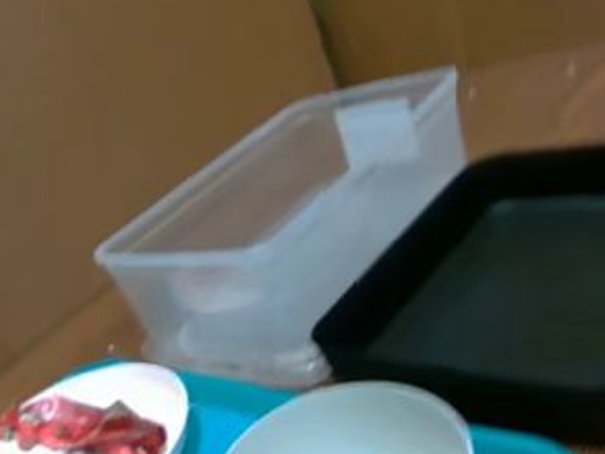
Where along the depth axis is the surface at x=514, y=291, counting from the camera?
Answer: 47.5 centimetres or so.
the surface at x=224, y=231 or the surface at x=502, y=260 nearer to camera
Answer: Going with the surface at x=502, y=260.
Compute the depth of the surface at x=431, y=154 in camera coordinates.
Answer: The camera is 58.1 centimetres from the surface at x=431, y=154.
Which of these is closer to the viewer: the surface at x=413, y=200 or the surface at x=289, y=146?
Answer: Going with the surface at x=413, y=200.
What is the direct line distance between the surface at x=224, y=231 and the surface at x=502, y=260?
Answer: Looks like 24.9 centimetres.
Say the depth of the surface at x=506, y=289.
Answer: The depth is 47.9 centimetres.
